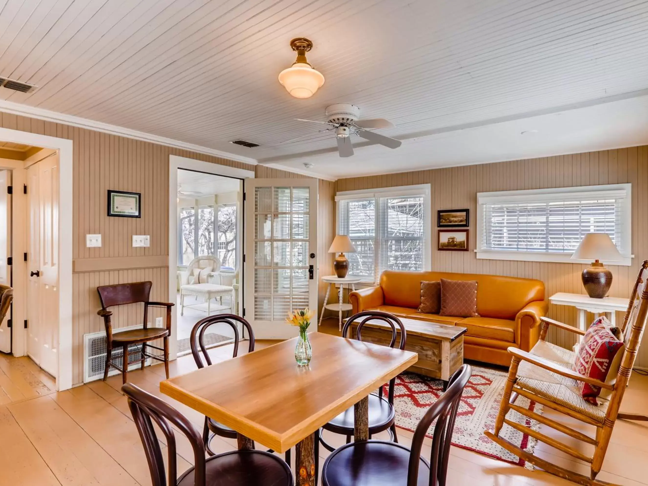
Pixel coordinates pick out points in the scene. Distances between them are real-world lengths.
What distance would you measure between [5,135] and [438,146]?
3950 millimetres

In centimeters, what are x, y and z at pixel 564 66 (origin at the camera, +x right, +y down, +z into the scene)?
(148, -108, 219)

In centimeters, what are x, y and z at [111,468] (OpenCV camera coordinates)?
(-123, 132, 217)

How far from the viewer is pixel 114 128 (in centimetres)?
356

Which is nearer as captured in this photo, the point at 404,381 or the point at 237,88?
the point at 237,88

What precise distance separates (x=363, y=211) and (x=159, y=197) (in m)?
3.14

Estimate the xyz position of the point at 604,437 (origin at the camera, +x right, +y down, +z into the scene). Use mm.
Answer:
(1542, 1072, 1963)

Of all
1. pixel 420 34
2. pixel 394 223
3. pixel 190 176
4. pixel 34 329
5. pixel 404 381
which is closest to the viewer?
pixel 420 34

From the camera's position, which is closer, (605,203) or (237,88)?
(237,88)

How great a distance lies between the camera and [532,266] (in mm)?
4423

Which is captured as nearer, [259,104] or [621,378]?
[621,378]

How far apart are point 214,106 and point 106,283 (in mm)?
2026

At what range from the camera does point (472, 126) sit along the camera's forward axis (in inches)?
130

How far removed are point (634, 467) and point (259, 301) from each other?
3883 millimetres

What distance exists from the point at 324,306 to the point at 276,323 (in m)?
1.10

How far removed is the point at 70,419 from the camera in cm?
275

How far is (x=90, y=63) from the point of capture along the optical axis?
2.28 meters

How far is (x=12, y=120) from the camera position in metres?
3.02

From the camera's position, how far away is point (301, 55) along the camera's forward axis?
78.5 inches

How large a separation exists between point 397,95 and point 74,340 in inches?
137

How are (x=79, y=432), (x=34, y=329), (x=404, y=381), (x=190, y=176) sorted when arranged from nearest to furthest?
(x=79, y=432), (x=404, y=381), (x=34, y=329), (x=190, y=176)

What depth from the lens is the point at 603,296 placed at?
3669mm

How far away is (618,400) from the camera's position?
1963mm
